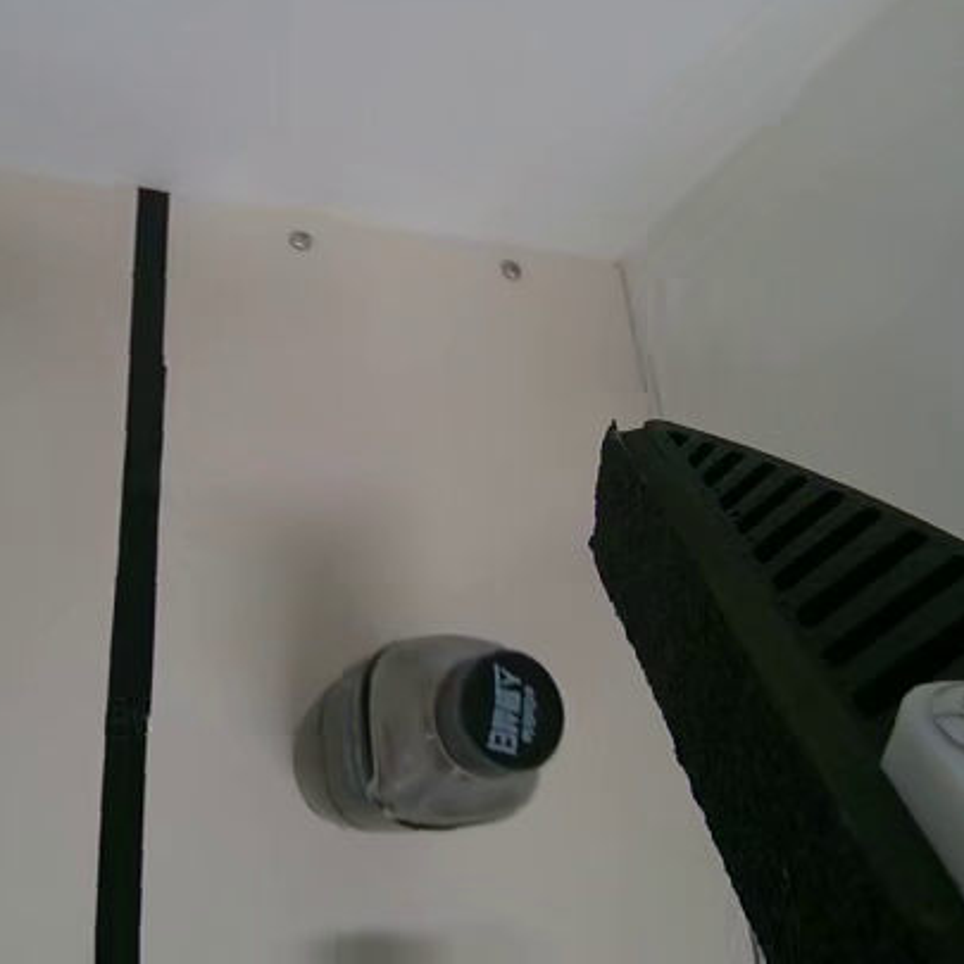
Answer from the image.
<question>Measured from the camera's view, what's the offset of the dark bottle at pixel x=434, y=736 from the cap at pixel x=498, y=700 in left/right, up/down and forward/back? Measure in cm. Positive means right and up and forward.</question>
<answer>(-2.0, -1.6, +1.3)</answer>
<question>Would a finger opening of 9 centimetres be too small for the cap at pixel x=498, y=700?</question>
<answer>Nope</answer>
